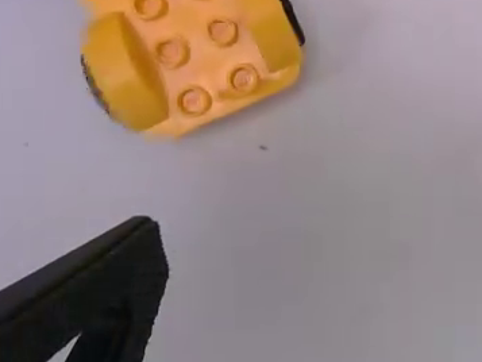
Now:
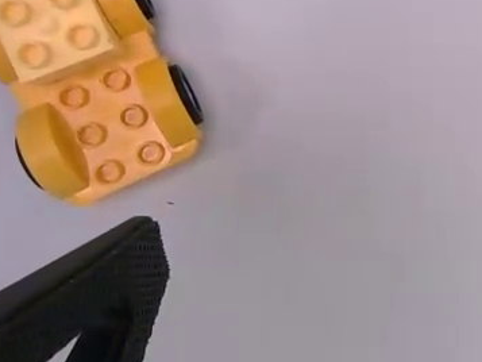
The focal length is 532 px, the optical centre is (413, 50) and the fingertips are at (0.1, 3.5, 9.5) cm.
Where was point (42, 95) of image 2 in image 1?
[113, 1]
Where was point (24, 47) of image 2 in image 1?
out of view
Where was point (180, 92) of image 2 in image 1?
[280, 1]
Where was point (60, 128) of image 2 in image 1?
[134, 44]
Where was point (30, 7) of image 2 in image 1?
out of view
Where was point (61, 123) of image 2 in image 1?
[135, 38]
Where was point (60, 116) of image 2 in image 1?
[134, 30]
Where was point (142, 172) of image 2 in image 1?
[232, 103]
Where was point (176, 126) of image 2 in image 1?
[273, 46]
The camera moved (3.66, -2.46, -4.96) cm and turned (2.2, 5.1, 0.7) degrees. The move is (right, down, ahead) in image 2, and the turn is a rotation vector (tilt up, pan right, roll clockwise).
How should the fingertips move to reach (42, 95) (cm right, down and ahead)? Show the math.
In image 1: (113, 1)
Lens distortion: small
Corrected for the turn = (113, 1) rotated by (-2.2, -5.1, -0.7) degrees = (48, 24)
Disparity in y = 24 - 95 = -71 px
Pixels from centre = 24 - 50 = -26 px
Depth = (focal length * move down - pixels from centre * move ahead) / disparity = (532 * (-2.46) - (-26) * (-4.96)) / (-71) = (-1308.72 - 128.96) / (-71) = -1437.68 / (-71) = 20.2 cm
Right of the camera ~ -14.3 cm
Down from the camera ~ 1.7 cm
From the fingertips = (right, down, depth) - fingertips = (-14.3, 1.7, 20.2) - (0.1, 3.5, 9.5) = (-14.4, -1.8, 10.7) cm
Between the fingers? no
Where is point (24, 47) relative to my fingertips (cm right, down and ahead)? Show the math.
In image 1: out of view, so can't triangulate
Depth ~ 18.2 cm
Right of the camera ~ -13.5 cm
Down from the camera ~ -0.1 cm
From the fingertips = (right, down, depth) - fingertips = (-13.5, -0.1, 18.2) - (0.1, 3.5, 9.5) = (-13.6, -3.6, 8.7) cm
Between the fingers? no
